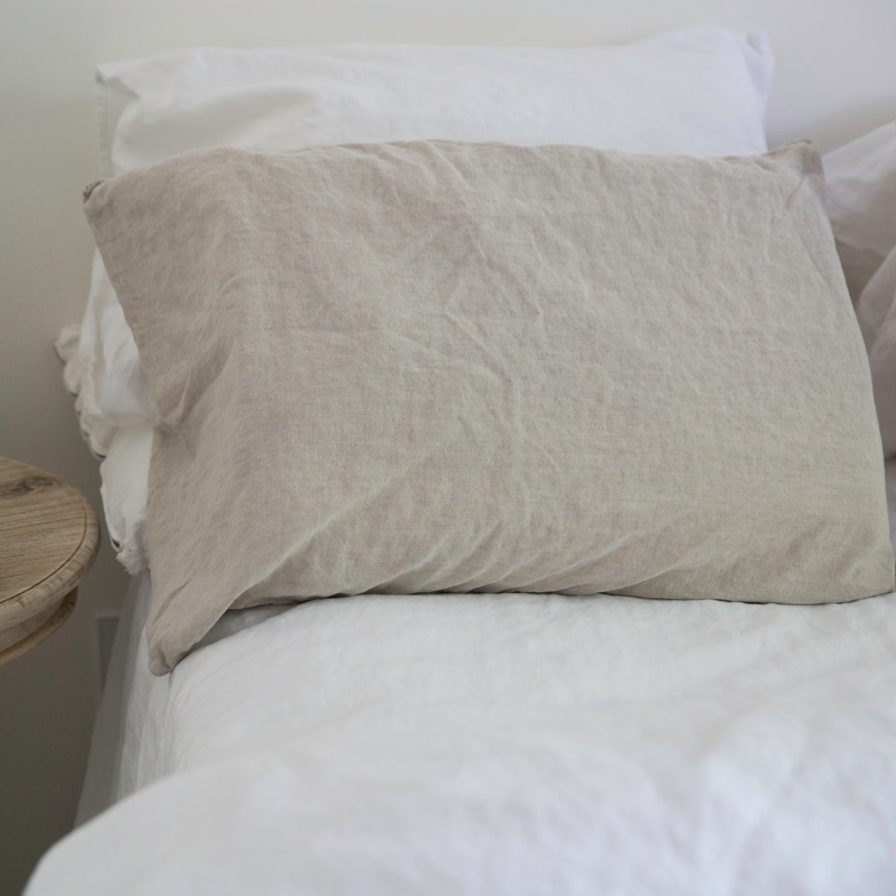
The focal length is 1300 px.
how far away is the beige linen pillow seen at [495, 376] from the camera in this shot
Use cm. 95.9
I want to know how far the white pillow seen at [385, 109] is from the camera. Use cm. 121.8
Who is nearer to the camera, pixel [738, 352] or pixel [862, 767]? pixel [862, 767]
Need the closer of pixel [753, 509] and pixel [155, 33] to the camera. pixel [753, 509]
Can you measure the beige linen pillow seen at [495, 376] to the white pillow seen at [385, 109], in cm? 37.8
